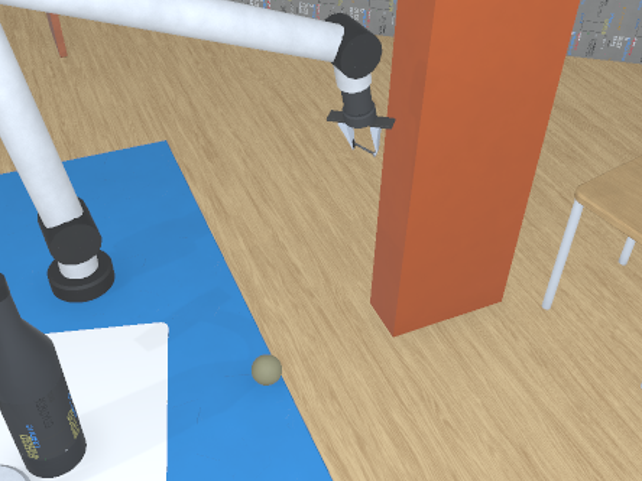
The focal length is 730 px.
[request] Which is farther from the spot the photo was taken from, the bottle at 28,384 or the ball at 266,370?
1: the ball
2: the bottle
[reply] 1
[request] Which is farther from the spot the photo was taken from, the spot at pixel 234,201 or the spot at pixel 138,153?
1: the spot at pixel 138,153
2: the spot at pixel 234,201
[reply] 2
[request] Which is farther from the spot the photo was taken from, the spot at pixel 581,328 or the spot at pixel 65,426?
1: the spot at pixel 581,328
2: the spot at pixel 65,426
[reply] 1
[request] Which is farther from the spot the photo was taken from, the spot at pixel 158,205 or the spot at pixel 54,291?
1: the spot at pixel 158,205
2: the spot at pixel 54,291
[reply] 1
